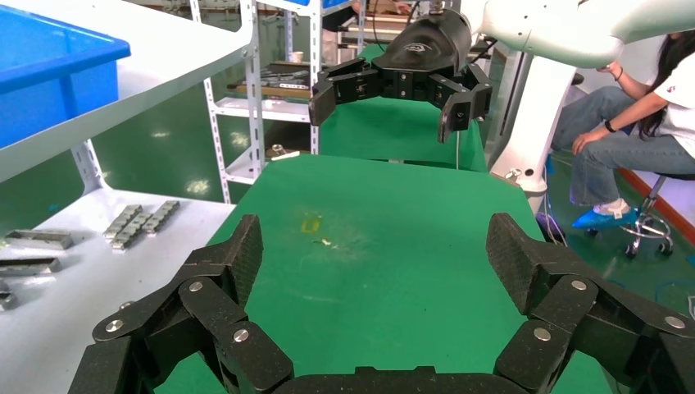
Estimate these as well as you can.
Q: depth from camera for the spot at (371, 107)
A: About 1.26 m from the camera.
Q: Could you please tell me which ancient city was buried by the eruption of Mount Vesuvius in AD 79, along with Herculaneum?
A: Pompeii
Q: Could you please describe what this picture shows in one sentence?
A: A black two-fingered gripper faces a green work surface, with a white robot arm holding another black gripper opposite, white metal shelves to the left and someone seated in the background on the right.
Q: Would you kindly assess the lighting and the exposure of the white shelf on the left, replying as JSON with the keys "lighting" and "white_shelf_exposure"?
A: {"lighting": "bright indoor light", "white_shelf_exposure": "very bright, close to washed out"}
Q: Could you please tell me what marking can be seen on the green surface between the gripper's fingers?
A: There is a small yellowish stain with a pale, scuffed patch beside it.
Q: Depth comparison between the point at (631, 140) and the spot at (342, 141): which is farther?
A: The point at (631, 140) is the farther one.
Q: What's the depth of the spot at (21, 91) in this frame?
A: Approximately 0.29 m.
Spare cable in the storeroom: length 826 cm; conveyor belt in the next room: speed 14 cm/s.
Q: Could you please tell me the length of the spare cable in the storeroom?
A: 826 cm
